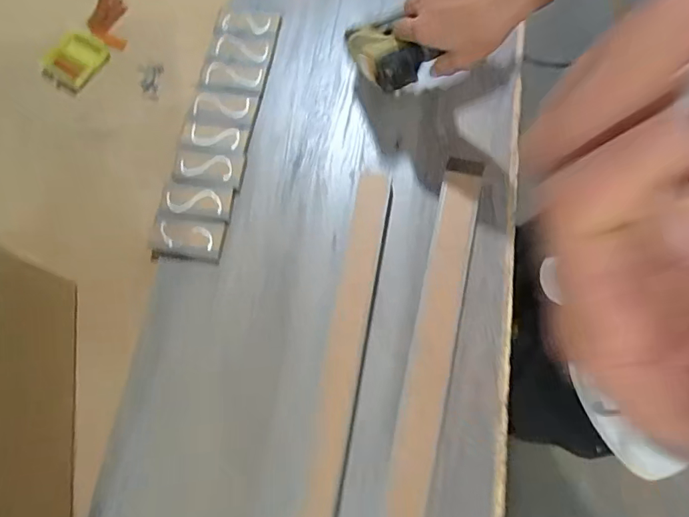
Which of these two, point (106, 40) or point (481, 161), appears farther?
point (106, 40)

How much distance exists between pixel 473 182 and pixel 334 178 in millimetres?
155

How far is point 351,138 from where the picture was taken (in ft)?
1.808

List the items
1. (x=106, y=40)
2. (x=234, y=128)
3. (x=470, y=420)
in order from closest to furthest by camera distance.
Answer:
(x=470, y=420) < (x=234, y=128) < (x=106, y=40)

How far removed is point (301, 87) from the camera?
0.579 metres

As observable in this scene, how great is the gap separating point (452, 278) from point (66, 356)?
0.458m

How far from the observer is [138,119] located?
0.589 m

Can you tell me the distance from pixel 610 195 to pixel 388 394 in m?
0.263

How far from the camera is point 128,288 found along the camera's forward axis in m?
0.584

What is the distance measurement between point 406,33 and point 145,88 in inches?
13.37

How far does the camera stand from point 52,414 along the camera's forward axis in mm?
539

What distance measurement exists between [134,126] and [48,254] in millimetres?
183

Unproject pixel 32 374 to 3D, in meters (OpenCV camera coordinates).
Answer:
(-0.358, 0.133, 0.539)

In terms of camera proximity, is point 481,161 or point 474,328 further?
point 481,161

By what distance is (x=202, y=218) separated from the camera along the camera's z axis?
20.52 inches

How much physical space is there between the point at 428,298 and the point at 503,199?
0.143 meters

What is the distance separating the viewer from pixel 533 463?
107.0cm

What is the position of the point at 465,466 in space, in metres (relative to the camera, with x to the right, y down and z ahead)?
(0.113, 0.194, 0.438)

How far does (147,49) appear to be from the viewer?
61.8cm

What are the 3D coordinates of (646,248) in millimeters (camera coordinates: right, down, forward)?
(185, -6, 287)

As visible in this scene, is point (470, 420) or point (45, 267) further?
point (45, 267)

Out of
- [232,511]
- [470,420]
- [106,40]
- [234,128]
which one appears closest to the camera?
[470,420]

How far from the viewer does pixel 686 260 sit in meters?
0.271
